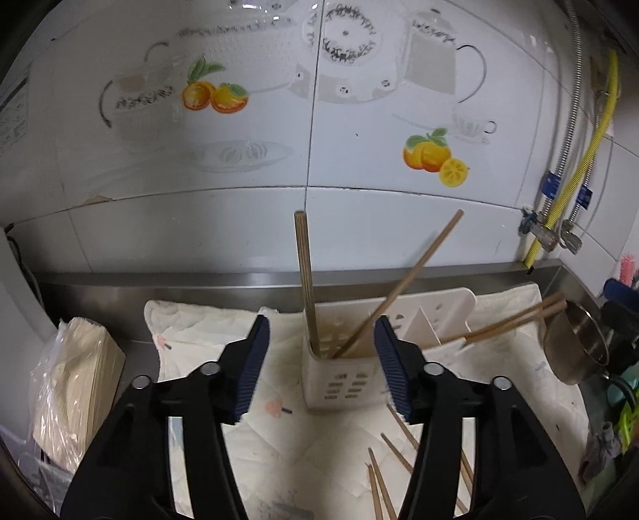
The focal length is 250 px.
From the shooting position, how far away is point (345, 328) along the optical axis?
242 mm

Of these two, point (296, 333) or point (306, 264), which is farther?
point (296, 333)

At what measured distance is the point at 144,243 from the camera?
24.6 centimetres

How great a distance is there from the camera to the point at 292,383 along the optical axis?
0.944 feet

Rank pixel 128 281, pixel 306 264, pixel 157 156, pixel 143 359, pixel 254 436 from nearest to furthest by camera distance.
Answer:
pixel 306 264, pixel 157 156, pixel 254 436, pixel 128 281, pixel 143 359

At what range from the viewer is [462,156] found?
0.245 m

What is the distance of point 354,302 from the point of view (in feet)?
0.754

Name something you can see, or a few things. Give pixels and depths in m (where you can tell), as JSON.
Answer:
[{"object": "steel bench", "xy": [135, 295], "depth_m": 0.253}, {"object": "pale quilted cloth", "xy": [191, 332], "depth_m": 0.272}, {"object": "white utensil caddy", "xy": [339, 380], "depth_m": 0.200}, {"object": "steel pot", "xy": [574, 344]}]

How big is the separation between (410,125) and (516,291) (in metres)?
0.405

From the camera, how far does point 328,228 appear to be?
0.917ft

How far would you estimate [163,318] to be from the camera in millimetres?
251

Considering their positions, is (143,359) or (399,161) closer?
(399,161)

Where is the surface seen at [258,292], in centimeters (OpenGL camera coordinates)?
(-7.4, -4.0, -27.9)

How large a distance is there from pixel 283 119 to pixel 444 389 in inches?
9.09

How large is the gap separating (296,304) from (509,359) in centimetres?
39.1

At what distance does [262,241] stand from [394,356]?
0.716 feet

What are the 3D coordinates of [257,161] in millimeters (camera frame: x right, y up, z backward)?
(-63, 95, -221)

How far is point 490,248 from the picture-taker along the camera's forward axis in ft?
1.133
